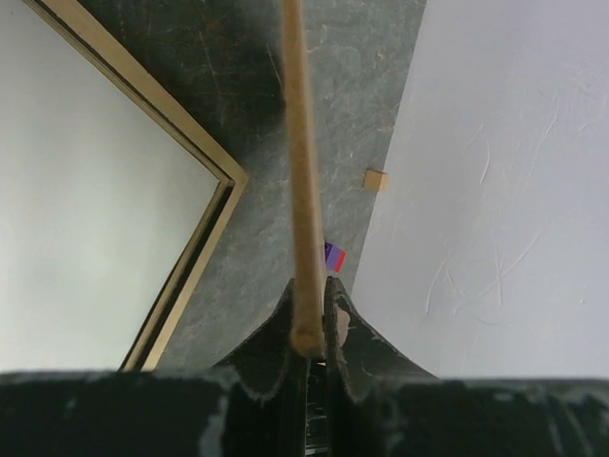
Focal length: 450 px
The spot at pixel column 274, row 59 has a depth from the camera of 17.5 inches.
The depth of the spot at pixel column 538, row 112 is 27.6 inches.
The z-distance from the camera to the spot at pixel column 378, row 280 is 33.5 inches.
